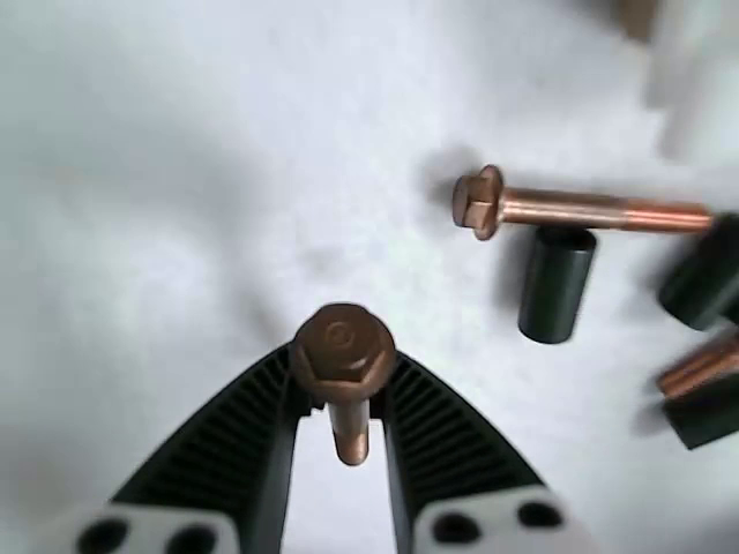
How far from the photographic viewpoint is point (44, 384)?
19.1 centimetres

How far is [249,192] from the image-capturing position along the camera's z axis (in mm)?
152

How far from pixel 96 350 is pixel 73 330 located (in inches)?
0.40

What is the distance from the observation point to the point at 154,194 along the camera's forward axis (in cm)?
15.2

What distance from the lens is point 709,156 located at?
0.150 meters

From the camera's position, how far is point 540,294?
0.158 metres

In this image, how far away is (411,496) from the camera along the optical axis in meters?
0.085

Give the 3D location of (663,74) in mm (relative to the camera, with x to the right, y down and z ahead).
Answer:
(77, -53, 137)

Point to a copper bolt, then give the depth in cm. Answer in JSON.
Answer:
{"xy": [343, 342], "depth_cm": 10.4}

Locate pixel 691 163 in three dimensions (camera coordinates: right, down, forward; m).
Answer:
(0.093, -0.033, 0.151)

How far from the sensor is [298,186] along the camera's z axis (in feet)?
0.498

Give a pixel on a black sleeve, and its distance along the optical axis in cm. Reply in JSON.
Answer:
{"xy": [557, 283], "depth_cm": 15.4}

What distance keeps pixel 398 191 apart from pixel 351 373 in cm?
6.9

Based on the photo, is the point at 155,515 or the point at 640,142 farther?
the point at 640,142

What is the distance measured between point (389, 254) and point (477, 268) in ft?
0.096

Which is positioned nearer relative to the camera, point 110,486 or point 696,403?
point 696,403

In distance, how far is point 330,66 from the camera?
0.437 ft

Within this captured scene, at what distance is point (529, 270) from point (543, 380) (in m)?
0.057

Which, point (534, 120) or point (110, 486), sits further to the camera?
point (110, 486)
